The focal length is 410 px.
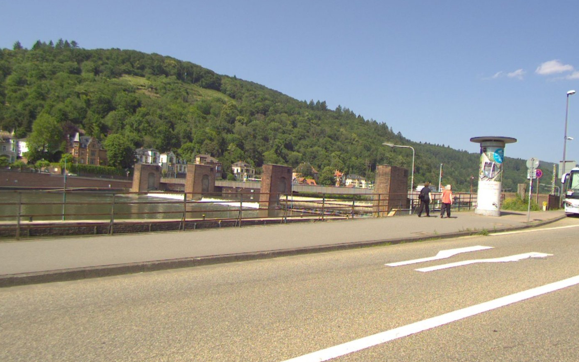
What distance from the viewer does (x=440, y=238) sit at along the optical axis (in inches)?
512

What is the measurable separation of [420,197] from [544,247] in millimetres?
8552

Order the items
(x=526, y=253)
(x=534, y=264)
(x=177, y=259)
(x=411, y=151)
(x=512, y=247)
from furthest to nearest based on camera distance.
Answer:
(x=411, y=151) > (x=512, y=247) > (x=526, y=253) > (x=534, y=264) > (x=177, y=259)

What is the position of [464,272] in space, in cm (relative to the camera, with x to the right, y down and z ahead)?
(321, 163, 755)

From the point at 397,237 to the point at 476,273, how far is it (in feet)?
16.6

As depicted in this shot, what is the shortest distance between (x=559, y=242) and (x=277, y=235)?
28.7ft

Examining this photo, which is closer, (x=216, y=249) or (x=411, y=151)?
(x=216, y=249)

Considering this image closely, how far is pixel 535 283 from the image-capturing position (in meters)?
6.73

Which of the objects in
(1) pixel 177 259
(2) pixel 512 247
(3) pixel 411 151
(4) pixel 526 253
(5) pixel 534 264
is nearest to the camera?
(1) pixel 177 259

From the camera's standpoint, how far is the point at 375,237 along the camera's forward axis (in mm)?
11849

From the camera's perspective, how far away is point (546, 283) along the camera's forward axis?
6.75 meters

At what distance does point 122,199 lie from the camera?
10247mm

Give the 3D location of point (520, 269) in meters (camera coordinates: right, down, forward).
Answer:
(4.44, 1.65, 7.93)

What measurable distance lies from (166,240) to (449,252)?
681 cm

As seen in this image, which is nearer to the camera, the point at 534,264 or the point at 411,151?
the point at 534,264

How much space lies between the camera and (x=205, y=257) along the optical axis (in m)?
8.17

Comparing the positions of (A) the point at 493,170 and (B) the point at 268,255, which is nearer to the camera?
(B) the point at 268,255

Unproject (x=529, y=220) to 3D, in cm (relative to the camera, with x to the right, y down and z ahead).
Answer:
(1146, 184, 1979)

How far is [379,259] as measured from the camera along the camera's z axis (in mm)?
8910

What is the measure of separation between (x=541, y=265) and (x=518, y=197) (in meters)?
26.1

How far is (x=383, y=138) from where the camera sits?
23552 mm

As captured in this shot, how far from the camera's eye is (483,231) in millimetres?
15671

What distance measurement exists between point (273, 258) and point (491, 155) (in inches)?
751
